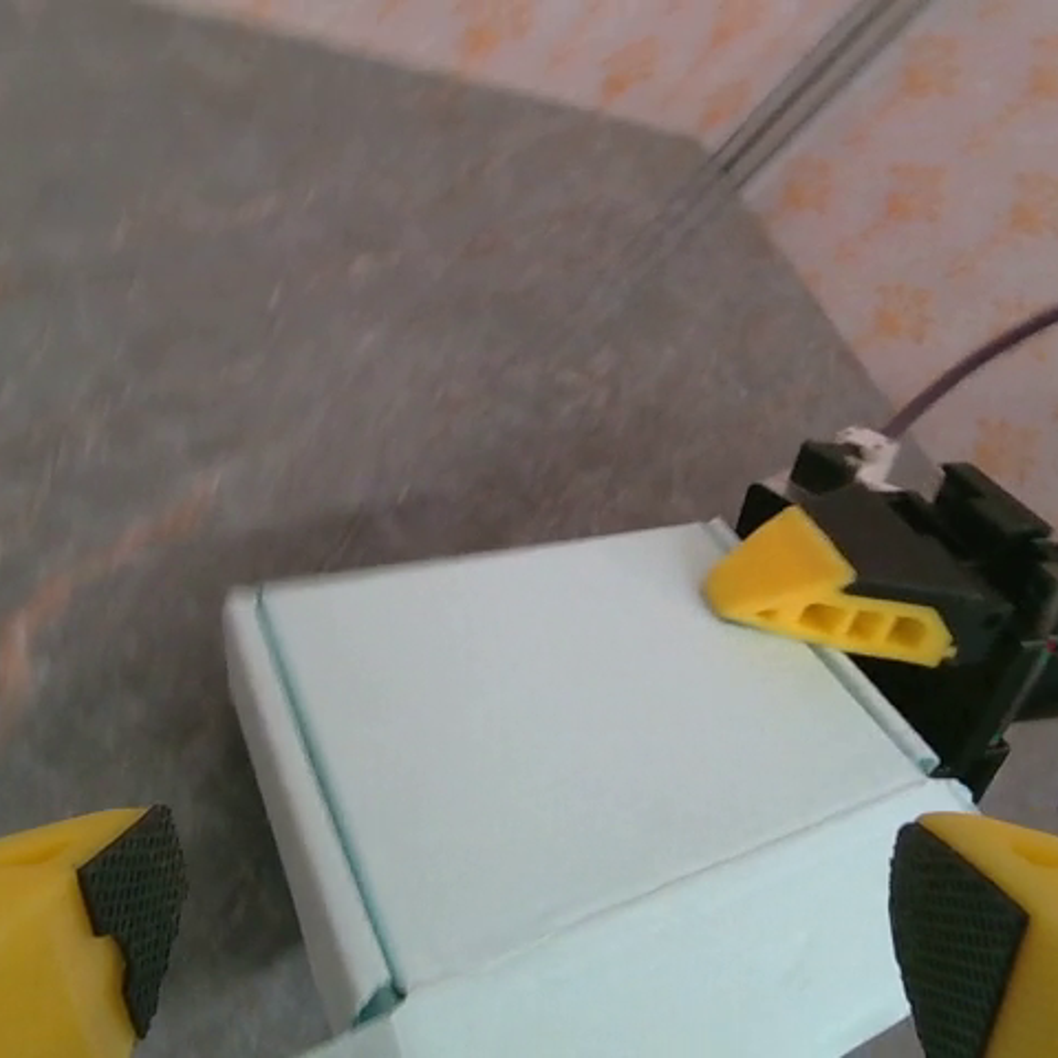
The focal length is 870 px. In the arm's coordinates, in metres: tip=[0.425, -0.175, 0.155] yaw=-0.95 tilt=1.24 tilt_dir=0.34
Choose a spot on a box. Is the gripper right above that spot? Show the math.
Box: at (587, 816)
Spot straight below the gripper: (123, 1039)
Error right in the image ≈ 0.061 m
Error up in the image ≈ 0.037 m
Image right, in the arm's axes = (cos(yaw), sin(yaw)) = (cos(-0.95), sin(-0.95)) = (0.582, -0.813)
Image up, in the arm's axes = (-sin(yaw), cos(yaw)) = (0.813, 0.582)
Move = error right × image right + error up × image up = 0.061 × (0.582, -0.813) + 0.037 × (0.813, 0.582) = (0.066, -0.028) m
Target = tip + move = (0.425, -0.175) + (0.066, -0.028) = (0.491, -0.203) m
Distance to move = √(0.066² + (-0.028)²) = 0.072 m
Lined up (within 0.02 m)? 0.072 ≥ 0.02, so no
